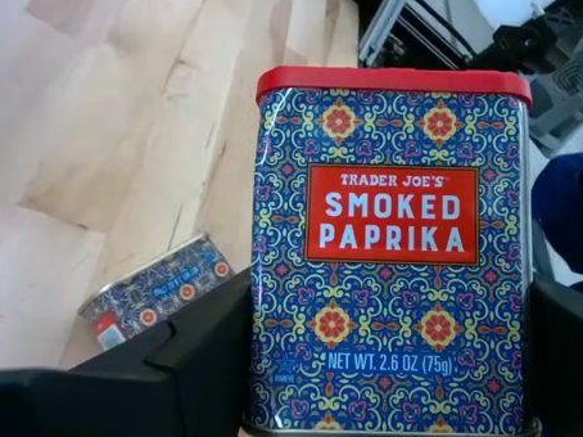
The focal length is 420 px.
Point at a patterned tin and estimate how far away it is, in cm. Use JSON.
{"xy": [136, 301], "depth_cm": 18.7}
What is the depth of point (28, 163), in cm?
22.1
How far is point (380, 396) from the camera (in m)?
0.08
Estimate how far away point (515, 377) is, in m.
0.08
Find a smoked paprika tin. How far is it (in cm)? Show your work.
Location: (391, 275)
Edge pixels: (253, 251), (527, 251)
Size in the image = 527 − 253 = 274 px
True size ≈ 5.6 cm
Depth = focal length × true size ÷ size in the image = 420 × 5.6 ÷ 274 = 8.6 cm
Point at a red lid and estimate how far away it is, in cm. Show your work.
Location: (288, 76)
Edge pixels: (258, 84), (529, 87)
Size in the image = √((529 − 258)² + (87 − 84)²) = 271 px
True size ≈ 6.0 cm
Depth = focal length × true size ÷ size in the image = 420 × 6.0 ÷ 271 = 9.3 cm
